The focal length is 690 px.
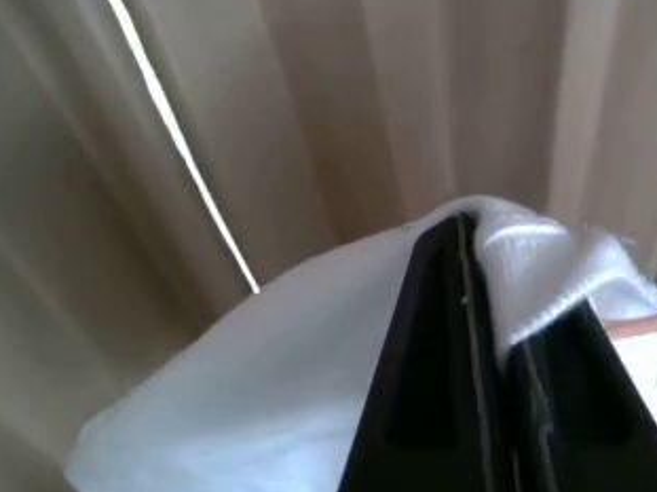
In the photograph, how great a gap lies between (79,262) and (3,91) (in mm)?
232

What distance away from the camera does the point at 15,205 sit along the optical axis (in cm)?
76.2

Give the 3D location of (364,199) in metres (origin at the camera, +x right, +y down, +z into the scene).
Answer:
(0.047, -0.057, 0.847)

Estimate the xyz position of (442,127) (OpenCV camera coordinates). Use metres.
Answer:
(0.132, -0.135, 0.778)

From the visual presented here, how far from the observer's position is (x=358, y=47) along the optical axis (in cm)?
68.1

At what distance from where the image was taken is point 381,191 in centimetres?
83.8

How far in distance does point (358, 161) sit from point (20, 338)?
47.7cm

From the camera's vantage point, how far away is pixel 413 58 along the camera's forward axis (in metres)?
0.698

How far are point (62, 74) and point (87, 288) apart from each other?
0.294 metres

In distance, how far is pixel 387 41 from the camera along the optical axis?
0.678 meters

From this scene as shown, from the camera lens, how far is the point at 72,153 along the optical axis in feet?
2.379

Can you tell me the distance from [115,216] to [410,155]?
336mm

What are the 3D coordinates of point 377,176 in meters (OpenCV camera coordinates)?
(0.060, -0.083, 0.818)

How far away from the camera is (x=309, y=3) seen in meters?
0.638

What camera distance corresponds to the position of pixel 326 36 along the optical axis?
66.7cm

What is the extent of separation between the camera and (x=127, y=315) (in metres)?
0.920

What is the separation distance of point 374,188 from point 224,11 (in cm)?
28.6
